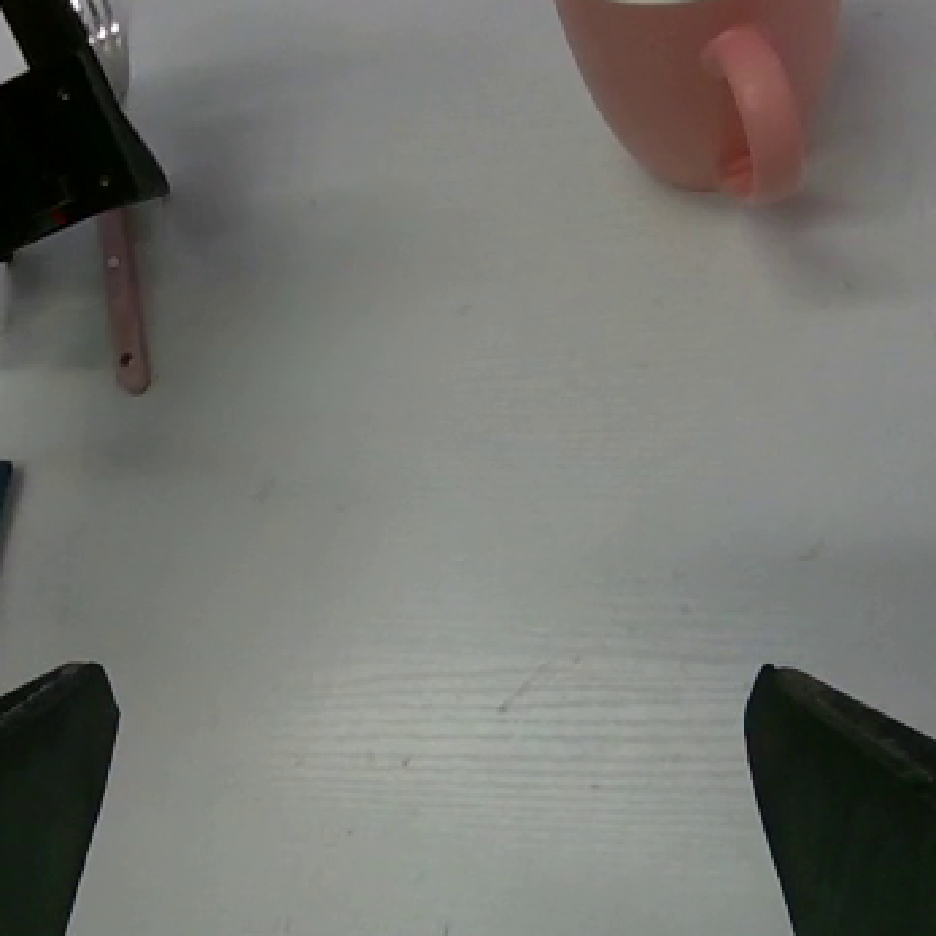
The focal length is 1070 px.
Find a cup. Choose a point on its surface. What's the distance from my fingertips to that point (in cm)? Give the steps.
Where the fingertips would meet: pixel (422, 686), depth ≈ 14.9 cm
Cup: pixel (697, 1), depth ≈ 26.5 cm
Forward = object depth - fingertip depth = 26.5 - 14.9 = 11.6 cm
Right of the fingertips ≈ 6.9 cm
Down from the fingertips ≈ -15.6 cm
Straight-line distance = √(forward² + right² + down²) = √(11.6² + 6.9² + (-15.6)²) = 20.6 cm
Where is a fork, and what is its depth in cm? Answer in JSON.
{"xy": [117, 257], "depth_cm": 43.0}
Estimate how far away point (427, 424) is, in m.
0.37
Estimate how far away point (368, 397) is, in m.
0.38
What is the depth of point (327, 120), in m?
0.43
